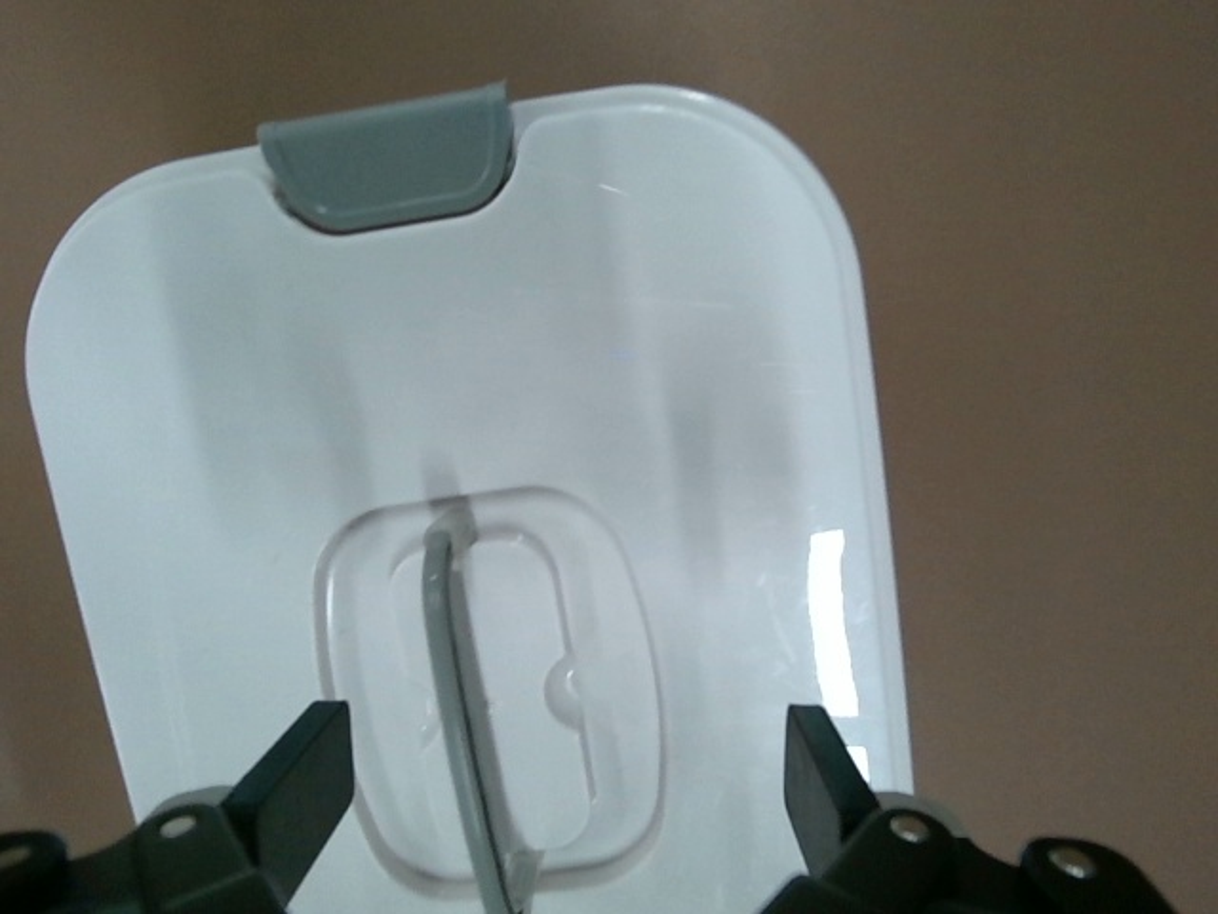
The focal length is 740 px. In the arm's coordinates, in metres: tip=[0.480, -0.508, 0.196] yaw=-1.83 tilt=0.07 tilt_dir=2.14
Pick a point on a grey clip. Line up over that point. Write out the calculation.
Grey clip: pixel (392, 153)
Where the gripper would land: (587, 655)
Gap right in the picture: about -0.045 m
Gap up in the picture: about 0.138 m
Picture right, in the arm's axes = (cos(yaw), sin(yaw)) = (cos(-1.83), sin(-1.83)) = (-0.256, -0.967)
Picture up, in the arm's axes = (-sin(yaw), cos(yaw)) = (0.967, -0.256)
Move = gap right * picture right + gap up * picture up = -0.045 * (-0.256, -0.967) + 0.138 * (0.967, -0.256) = (0.145, 0.008) m
New position = tip + move = (0.480, -0.508) + (0.145, 0.008) = (0.625, -0.500) m
Distance to move = sqrt(0.145^2 + 0.008^2) = 0.145 m
Lined up to begin with (within 0.02 m)? 0.145 >= 0.02, so no
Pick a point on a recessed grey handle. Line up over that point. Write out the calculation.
Recessed grey handle: pixel (461, 707)
Where the gripper would land: (587, 655)
Gap right in the picture: about -0.039 m
Gap up in the picture: about -0.017 m
Picture right, in the arm's axes = (cos(yaw), sin(yaw)) = (cos(-1.83), sin(-1.83)) = (-0.256, -0.967)
Picture up, in the arm's axes = (-sin(yaw), cos(yaw)) = (0.967, -0.256)
Move = gap right * picture right + gap up * picture up = -0.039 * (-0.256, -0.967) + (-0.017) * (0.967, -0.256) = (-0.006, 0.042) m
New position = tip + move = (0.480, -0.508) + (-0.006, 0.042) = (0.474, -0.466) m
Distance to move = sqrt((-0.006)^2 + 0.042^2) = 0.042 m
Lined up to begin with (within 0.02 m)? 0.042 >= 0.02, so no
